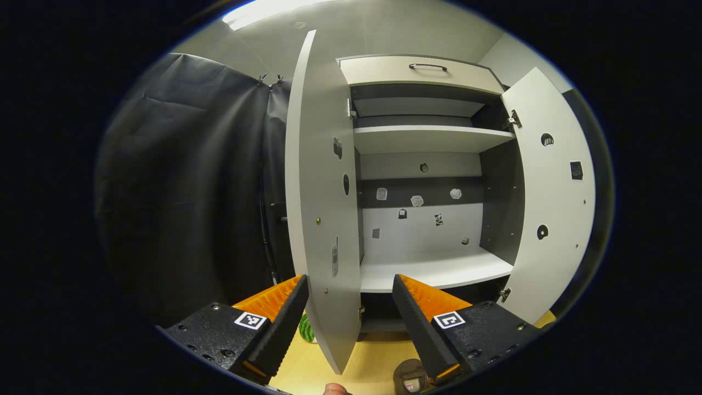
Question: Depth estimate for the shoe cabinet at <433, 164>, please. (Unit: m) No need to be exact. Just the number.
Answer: 0.60

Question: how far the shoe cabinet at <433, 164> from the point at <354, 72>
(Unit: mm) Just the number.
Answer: 460

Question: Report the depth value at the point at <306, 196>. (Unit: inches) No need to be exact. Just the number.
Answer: 6

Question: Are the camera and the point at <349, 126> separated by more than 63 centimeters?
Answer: No

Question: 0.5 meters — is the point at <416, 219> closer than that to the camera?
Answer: No

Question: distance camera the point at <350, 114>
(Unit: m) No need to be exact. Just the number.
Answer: 0.34

